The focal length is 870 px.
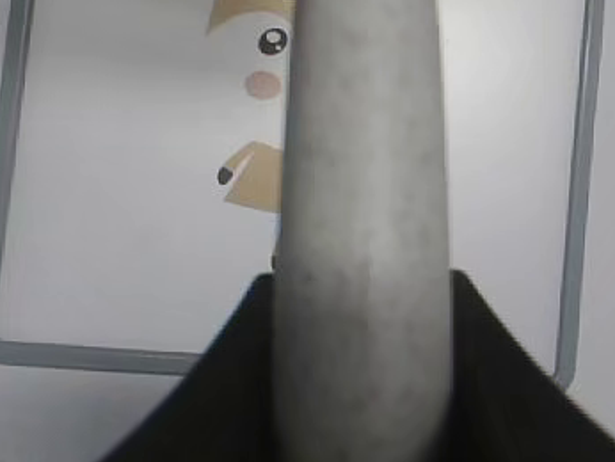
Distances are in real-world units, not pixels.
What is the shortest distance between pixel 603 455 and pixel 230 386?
3.6 centimetres

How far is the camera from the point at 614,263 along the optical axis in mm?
340

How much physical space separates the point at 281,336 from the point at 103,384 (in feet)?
0.85

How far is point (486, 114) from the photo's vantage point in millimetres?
333

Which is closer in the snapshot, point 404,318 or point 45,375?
point 404,318

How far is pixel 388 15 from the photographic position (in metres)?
0.08

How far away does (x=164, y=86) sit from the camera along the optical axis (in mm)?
327

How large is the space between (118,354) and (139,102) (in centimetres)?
9.3

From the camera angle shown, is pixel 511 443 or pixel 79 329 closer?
pixel 511 443

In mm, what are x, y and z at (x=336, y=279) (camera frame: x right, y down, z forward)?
(3, 5, 83)

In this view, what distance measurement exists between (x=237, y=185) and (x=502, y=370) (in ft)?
0.80

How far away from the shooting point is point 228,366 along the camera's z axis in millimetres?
94

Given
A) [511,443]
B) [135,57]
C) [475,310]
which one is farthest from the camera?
[135,57]

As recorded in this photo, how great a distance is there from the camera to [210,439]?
0.267ft

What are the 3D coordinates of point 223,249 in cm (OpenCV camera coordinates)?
(-3.1, 0.7, 33.0)

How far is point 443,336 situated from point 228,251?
0.807 ft

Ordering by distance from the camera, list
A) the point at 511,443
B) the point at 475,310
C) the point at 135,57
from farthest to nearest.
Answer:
the point at 135,57, the point at 475,310, the point at 511,443

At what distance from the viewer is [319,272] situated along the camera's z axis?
0.08 metres

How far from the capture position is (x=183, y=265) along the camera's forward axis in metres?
0.33

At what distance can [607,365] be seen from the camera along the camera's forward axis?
0.34 m

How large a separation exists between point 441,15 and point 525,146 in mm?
61

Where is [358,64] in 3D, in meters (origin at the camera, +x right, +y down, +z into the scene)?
(0.005, -0.016, 0.084)
